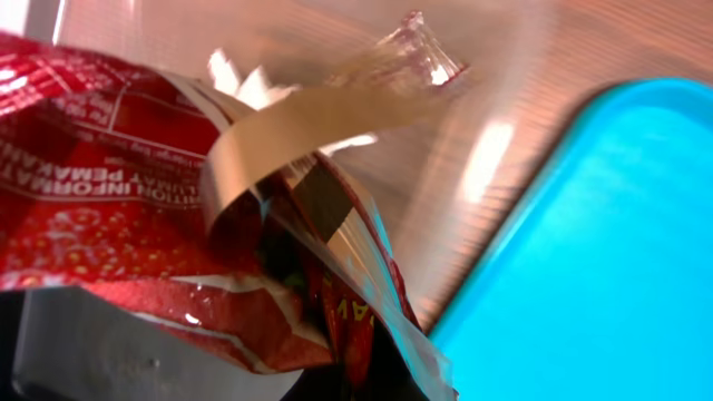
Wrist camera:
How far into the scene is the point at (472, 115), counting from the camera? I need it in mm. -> 239 mm.
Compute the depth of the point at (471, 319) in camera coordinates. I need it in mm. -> 257 mm.
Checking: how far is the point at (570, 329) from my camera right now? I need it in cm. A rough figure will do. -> 25 cm.
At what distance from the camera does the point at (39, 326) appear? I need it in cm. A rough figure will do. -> 31 cm.
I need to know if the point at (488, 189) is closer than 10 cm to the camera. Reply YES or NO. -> NO.
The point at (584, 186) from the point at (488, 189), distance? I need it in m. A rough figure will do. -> 0.06 m.
